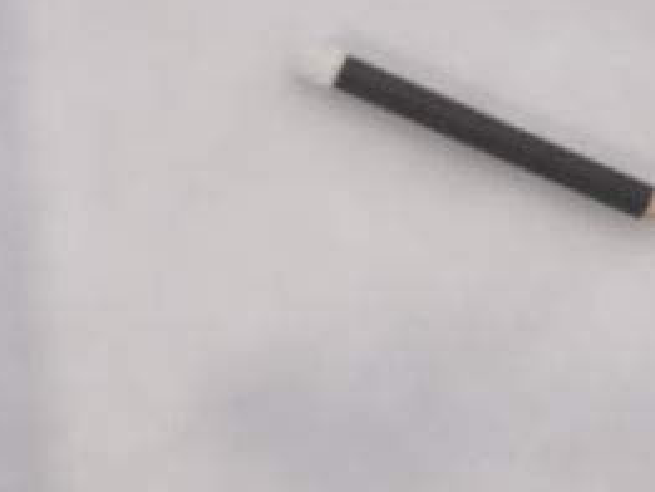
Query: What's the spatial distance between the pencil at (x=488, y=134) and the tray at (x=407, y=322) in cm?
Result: 5 cm.
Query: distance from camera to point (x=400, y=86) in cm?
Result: 24 cm.
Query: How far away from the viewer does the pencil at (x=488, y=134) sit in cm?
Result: 24 cm.
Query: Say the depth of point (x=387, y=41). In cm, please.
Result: 26 cm.
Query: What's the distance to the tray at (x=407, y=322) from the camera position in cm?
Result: 23 cm.
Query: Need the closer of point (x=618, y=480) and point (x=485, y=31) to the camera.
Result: Point (x=618, y=480).
